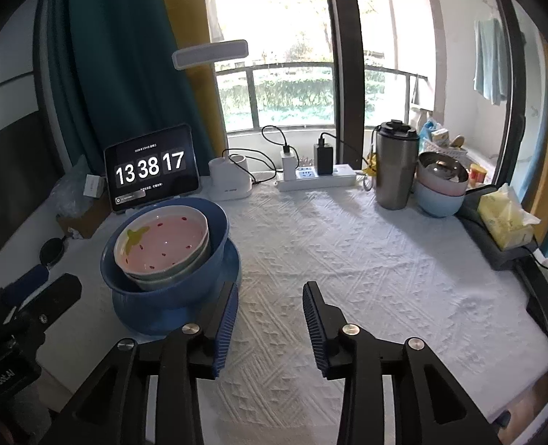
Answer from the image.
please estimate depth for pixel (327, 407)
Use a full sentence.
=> The camera sees pixel (327, 407) at a depth of 0.159 m.
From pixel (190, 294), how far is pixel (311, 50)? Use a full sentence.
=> The real-world distance between pixel (190, 294) and pixel (311, 50) is approximately 2.112 m.
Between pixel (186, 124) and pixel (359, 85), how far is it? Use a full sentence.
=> distance from pixel (359, 85) to pixel (186, 124) is roughly 0.480 m
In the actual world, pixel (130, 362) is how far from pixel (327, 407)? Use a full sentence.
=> In the real scene, pixel (130, 362) and pixel (327, 407) are separated by 0.201 m, point to point.
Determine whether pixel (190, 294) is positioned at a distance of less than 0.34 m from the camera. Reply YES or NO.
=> YES
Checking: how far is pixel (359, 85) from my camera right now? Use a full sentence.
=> Pixel (359, 85) sits 0.508 m from the camera.
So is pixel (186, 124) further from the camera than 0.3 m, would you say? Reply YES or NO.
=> YES
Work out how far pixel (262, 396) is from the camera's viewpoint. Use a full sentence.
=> From where the picture was taken, pixel (262, 396) is about 0.176 m away.
